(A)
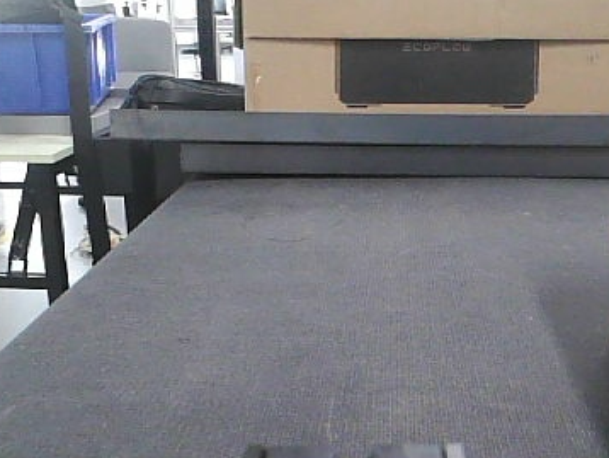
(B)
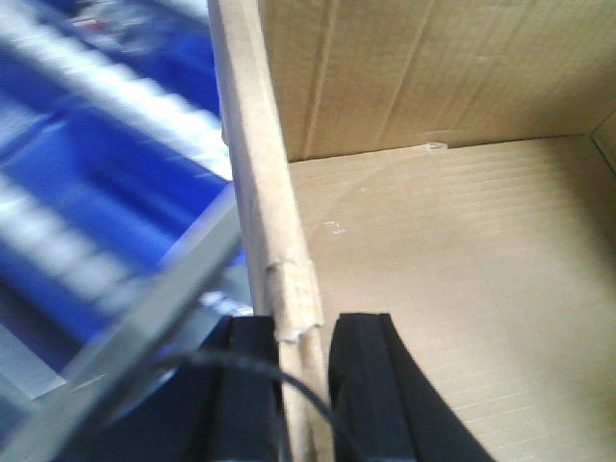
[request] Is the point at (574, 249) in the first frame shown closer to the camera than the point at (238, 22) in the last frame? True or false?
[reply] false
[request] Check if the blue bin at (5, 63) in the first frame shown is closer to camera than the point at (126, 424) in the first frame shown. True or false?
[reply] false
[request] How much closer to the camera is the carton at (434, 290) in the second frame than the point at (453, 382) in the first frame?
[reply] 18.3 centimetres
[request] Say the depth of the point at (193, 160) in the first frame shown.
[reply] around 101.7 centimetres
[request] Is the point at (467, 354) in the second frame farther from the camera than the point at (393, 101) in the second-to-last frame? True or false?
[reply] false
